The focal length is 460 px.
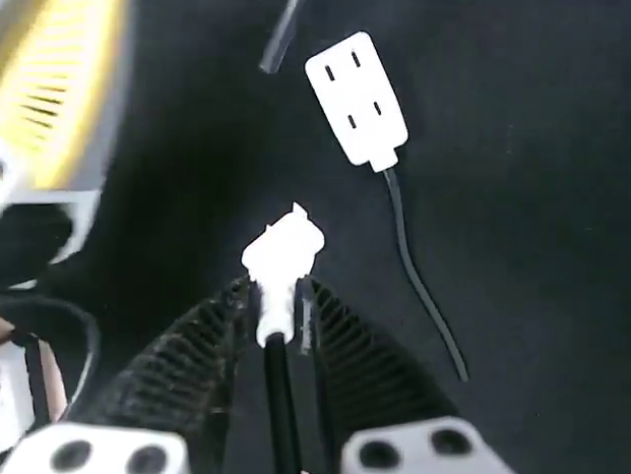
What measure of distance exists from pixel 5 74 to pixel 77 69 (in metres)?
0.02

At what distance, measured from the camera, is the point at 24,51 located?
4.57 inches

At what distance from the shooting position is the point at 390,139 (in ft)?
0.68

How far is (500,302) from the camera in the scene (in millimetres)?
244

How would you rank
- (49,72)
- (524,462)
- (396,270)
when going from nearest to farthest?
1. (49,72)
2. (396,270)
3. (524,462)

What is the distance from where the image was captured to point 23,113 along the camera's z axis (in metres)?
0.11

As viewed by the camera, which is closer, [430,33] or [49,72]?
[49,72]

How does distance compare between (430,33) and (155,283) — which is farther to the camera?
(155,283)

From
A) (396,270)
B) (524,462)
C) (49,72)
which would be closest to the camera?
(49,72)

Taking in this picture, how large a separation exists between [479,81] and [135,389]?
18.9cm

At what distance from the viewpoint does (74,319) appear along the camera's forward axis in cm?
25.2

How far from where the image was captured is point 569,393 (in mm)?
260

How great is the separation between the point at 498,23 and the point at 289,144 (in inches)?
4.15

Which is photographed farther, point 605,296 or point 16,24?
point 605,296

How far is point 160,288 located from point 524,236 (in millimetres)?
189

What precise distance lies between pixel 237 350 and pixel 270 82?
141mm

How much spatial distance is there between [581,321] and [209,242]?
7.80 inches

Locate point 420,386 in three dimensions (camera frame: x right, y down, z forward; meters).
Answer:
(0.021, 0.029, 0.092)

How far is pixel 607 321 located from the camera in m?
0.25

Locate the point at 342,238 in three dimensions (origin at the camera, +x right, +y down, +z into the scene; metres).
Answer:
(0.014, 0.001, 0.235)

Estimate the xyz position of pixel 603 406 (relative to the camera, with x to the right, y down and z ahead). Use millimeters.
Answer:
(160, 94, 262)

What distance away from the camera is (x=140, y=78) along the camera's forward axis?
0.693 feet

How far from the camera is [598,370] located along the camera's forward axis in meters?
0.26
